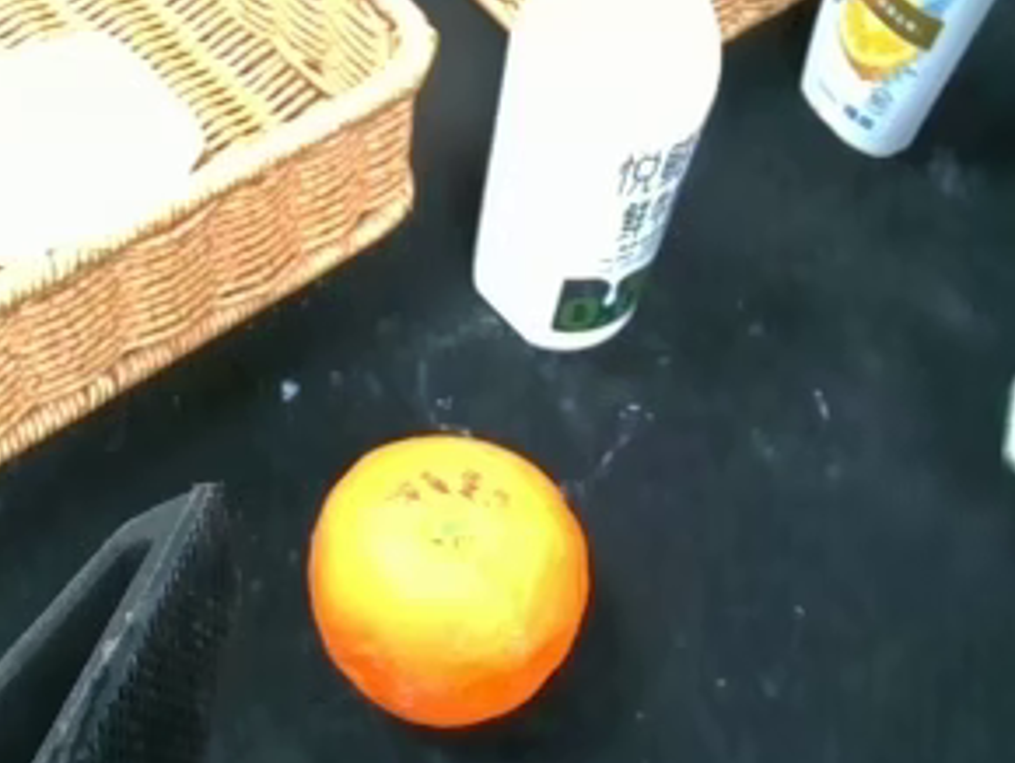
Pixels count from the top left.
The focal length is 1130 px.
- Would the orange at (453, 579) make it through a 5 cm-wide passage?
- nope
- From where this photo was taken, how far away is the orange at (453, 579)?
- 0.266 m or so.
